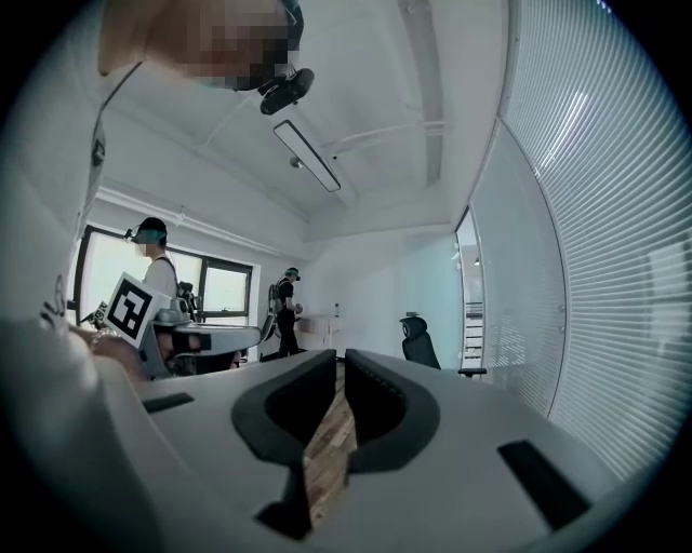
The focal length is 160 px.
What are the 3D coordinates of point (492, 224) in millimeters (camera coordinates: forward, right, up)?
(1140, 1306, 437)

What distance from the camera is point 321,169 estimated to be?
6.111 feet

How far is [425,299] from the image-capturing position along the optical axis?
251.0cm

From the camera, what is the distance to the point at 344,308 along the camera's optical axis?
308.1 centimetres

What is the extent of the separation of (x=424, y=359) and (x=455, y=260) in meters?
1.940

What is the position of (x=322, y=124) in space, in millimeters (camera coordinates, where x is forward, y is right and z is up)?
(1731, -315, 1988)

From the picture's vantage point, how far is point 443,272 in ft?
8.034

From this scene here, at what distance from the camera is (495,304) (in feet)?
3.833

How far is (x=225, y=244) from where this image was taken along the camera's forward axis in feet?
7.215

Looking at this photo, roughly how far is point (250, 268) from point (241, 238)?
40.80 inches

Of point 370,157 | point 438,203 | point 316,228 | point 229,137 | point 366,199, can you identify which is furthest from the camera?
point 316,228

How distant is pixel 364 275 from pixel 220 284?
2567 mm

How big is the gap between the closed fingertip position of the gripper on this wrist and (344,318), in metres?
3.056

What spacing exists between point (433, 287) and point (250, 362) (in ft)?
11.222

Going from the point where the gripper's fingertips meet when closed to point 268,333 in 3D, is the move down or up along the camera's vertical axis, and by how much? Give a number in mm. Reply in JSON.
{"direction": "down", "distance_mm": 931}

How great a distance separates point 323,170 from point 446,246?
2238 mm

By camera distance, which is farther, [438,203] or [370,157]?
[438,203]

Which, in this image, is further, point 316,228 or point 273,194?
point 316,228

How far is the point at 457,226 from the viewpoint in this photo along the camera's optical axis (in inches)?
87.85

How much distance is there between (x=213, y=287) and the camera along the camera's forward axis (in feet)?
7.367

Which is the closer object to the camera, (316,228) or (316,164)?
(316,164)

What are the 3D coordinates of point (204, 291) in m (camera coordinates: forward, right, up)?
(2.104, -2.237, -0.289)

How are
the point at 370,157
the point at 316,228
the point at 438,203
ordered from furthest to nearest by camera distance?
the point at 316,228 > the point at 438,203 > the point at 370,157

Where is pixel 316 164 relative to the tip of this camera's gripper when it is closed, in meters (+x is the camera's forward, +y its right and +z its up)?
(1.666, -0.361, 1.382)

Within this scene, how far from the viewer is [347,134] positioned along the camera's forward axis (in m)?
1.903

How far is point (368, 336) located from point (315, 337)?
1.164 metres

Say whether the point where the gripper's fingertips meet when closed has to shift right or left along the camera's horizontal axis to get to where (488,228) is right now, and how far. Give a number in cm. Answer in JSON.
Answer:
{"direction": "right", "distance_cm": 136.3}
